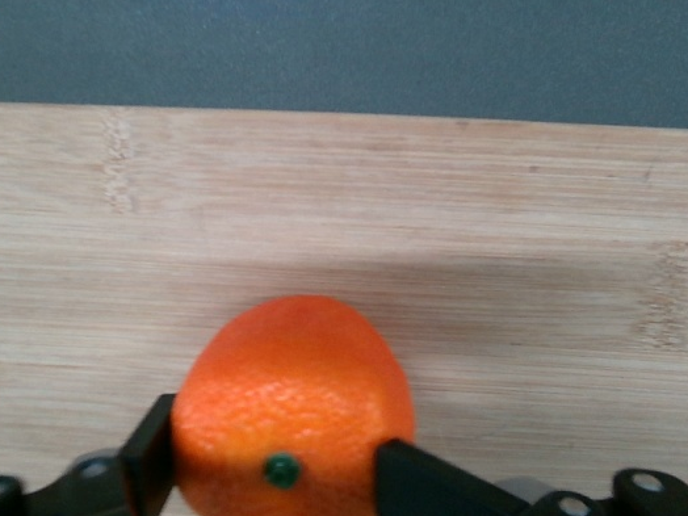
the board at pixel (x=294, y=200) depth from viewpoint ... 16.5 cm
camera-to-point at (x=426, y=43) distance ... 16.6 cm
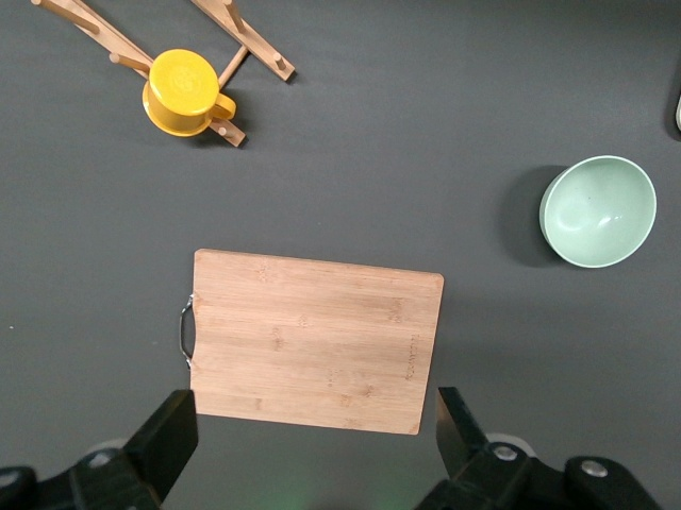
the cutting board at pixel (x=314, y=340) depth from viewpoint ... 56.2 cm
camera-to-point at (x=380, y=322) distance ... 55.6 cm
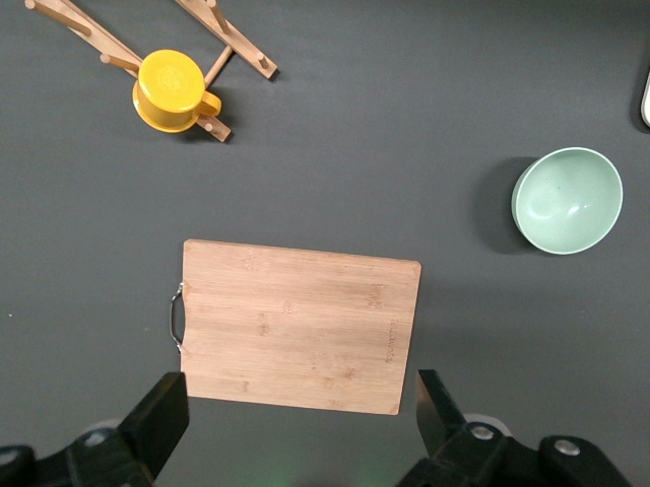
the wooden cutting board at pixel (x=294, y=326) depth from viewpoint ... 56.4 cm
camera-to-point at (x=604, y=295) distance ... 56.7 cm
